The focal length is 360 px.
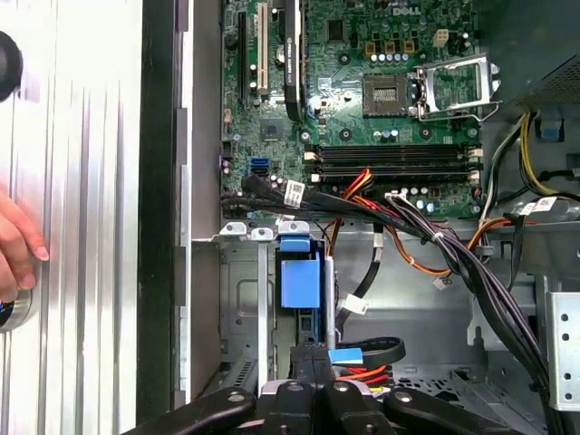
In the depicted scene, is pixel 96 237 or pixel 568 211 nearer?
pixel 568 211

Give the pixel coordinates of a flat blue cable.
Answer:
[344,355]

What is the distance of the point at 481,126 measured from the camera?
0.343m

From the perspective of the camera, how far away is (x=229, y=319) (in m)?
0.349

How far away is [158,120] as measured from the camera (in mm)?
192

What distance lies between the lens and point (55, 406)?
0.362m

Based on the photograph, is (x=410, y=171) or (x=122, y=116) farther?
(x=122, y=116)

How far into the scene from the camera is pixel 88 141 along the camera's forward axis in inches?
14.81

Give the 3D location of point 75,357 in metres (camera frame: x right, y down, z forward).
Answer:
(-0.217, 0.139, 0.363)

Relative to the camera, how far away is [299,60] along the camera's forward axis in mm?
278

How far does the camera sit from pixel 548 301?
0.190m

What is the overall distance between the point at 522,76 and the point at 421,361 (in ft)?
0.855

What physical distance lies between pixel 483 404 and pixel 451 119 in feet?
0.794

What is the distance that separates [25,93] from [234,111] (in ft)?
0.772

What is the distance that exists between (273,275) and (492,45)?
290mm

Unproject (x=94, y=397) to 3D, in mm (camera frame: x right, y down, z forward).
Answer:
(-196, 179, 360)

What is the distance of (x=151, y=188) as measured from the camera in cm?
18.9
